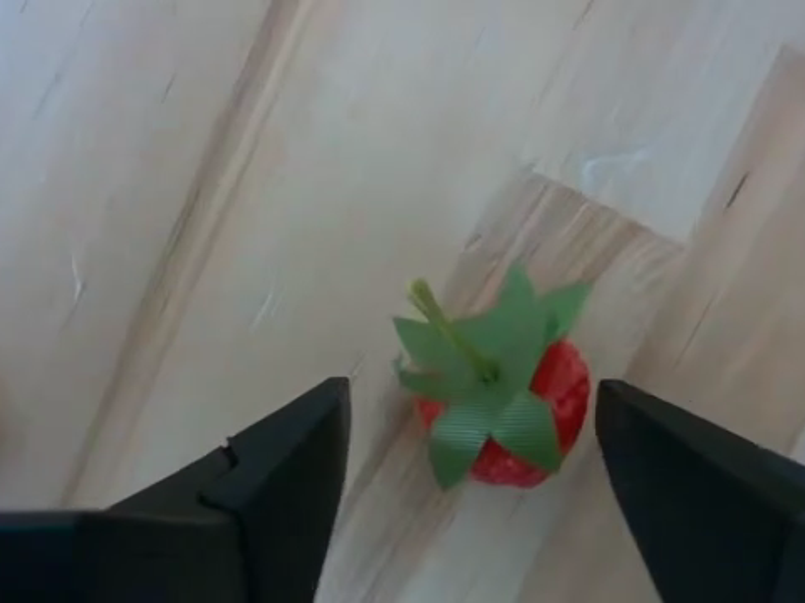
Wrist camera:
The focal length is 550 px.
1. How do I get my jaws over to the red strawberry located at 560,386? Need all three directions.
Right 0.5 in; up 0.5 in; back 0.7 in.
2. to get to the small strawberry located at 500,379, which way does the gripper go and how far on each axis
Right 0.1 in; up 0.6 in; back 0.7 in.
